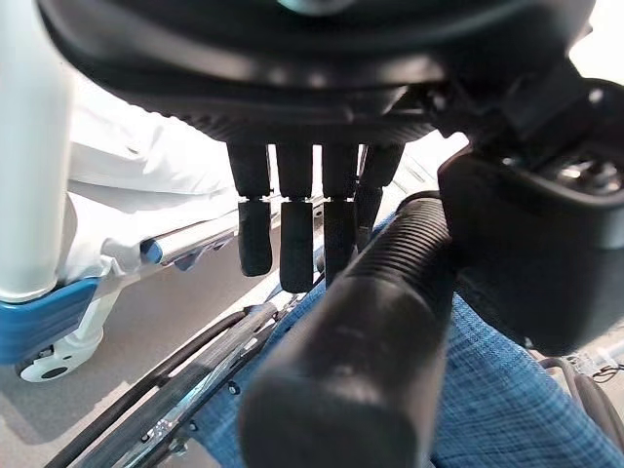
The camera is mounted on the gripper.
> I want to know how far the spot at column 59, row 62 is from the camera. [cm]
16.0
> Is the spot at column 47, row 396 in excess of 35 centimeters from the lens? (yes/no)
Yes.
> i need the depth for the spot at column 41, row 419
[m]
0.516
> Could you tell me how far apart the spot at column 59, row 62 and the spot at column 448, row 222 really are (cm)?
21.9
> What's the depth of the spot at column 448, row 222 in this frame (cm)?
6.4
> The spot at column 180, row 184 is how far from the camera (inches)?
13.5
